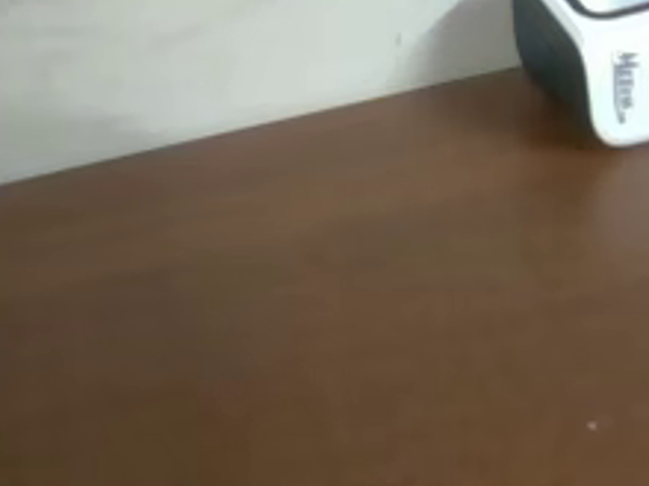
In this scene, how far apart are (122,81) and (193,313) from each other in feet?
0.729

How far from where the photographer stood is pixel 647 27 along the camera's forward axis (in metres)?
0.506

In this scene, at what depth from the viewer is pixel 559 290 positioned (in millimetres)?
433

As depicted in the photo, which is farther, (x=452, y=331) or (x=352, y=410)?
(x=452, y=331)

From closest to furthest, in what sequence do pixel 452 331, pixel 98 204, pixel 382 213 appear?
pixel 452 331, pixel 382 213, pixel 98 204

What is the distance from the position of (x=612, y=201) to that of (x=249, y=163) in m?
0.217

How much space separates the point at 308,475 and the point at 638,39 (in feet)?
0.951

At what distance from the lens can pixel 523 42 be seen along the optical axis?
2.029 ft

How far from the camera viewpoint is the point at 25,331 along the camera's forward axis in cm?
46.7

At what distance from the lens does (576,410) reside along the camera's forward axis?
0.365m

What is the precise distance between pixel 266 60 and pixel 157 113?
0.263ft

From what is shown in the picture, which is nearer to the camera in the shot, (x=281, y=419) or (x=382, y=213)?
(x=281, y=419)

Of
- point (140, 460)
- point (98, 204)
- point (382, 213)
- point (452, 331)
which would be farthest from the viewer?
point (98, 204)

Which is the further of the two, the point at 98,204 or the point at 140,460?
the point at 98,204

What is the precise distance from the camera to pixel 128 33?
0.603 meters

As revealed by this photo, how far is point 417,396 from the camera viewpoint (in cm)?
38.5

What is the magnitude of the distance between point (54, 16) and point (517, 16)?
290 millimetres

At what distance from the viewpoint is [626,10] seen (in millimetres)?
518

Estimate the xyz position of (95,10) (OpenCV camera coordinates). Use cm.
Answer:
(-14.5, -14.7, 59.3)

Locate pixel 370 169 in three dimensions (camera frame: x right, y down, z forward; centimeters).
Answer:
(2.4, -4.2, 56.1)

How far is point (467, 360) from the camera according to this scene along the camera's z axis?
0.399 metres

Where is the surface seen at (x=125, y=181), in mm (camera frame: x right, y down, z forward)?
(-129, -40, 604)

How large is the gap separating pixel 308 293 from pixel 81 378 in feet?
0.375
